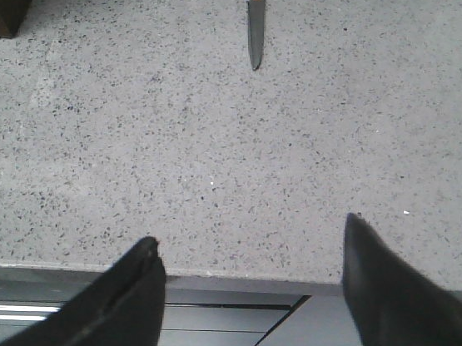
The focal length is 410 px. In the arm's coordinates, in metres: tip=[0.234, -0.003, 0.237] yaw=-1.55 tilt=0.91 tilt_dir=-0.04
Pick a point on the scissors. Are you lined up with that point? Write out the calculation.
Scissors: at (255, 12)
Where the gripper would land if lowered straight down: (243, 333)
Offset right in the image ≈ 0.012 m
Offset up in the image ≈ 0.251 m
Image right, in the arm's axes = (cos(yaw), sin(yaw)) = (cos(-1.55), sin(-1.55)) = (0.021, -1.000)
Image up, in the arm's axes = (-sin(yaw), cos(yaw)) = (1.000, 0.021)
Move = offset right × image right + offset up × image up = 0.012 × (0.021, -1.000) + 0.251 × (1.000, 0.021) = (0.251, -0.007) m
Goal = tip + move = (0.234, -0.003) + (0.251, -0.007) = (0.485, -0.010) m
Length of the move = √(0.251² + (-0.007)²) = 0.251 m
Lined up (within 0.02 m)? 0.251 ≥ 0.02, so no
